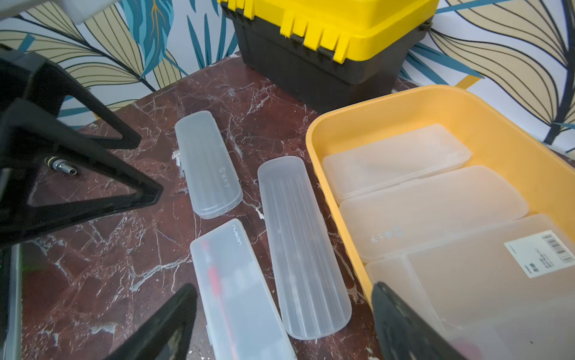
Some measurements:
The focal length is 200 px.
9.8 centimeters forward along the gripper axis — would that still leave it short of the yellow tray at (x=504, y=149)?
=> Yes.
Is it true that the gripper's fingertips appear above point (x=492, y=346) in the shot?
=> Yes.
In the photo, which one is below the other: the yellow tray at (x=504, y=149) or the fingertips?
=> The fingertips.
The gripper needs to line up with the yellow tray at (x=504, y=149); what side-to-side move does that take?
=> 0.277 meters to the right.
